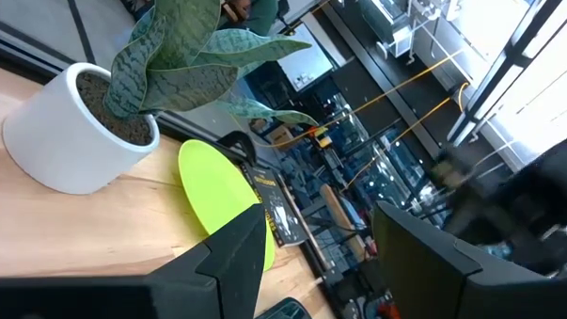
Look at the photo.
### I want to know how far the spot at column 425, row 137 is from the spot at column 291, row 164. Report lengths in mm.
1932 mm

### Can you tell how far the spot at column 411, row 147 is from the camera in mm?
4245 mm

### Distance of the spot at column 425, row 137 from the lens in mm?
4220 mm

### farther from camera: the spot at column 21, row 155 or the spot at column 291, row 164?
The spot at column 291, row 164

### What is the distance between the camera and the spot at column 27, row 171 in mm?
246 mm

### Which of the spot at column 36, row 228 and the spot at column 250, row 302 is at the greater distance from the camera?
The spot at column 36, row 228

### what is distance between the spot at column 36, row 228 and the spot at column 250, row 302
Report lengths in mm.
228 mm

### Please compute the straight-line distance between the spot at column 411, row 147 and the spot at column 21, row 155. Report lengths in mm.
4482 mm

